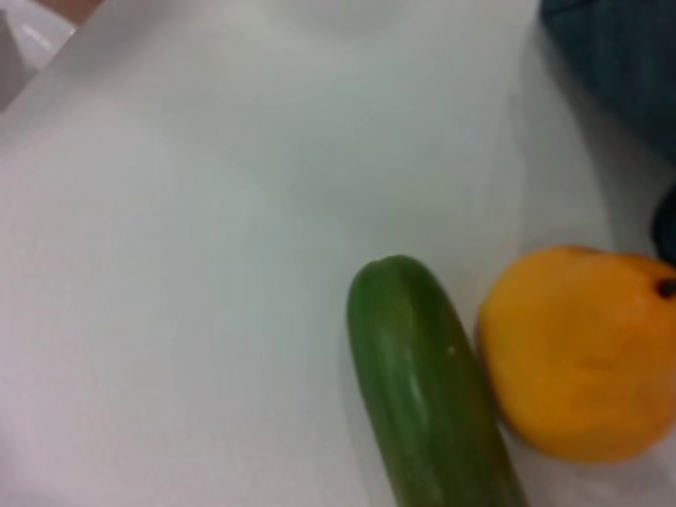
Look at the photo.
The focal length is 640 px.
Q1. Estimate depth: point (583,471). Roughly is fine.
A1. 27 cm

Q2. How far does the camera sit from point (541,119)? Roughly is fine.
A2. 31 cm

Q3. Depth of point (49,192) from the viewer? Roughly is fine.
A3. 25 cm

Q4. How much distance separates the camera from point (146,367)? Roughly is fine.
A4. 25 cm

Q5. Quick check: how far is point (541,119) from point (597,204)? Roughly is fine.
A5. 5 cm

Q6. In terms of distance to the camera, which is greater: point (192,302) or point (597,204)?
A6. Point (597,204)

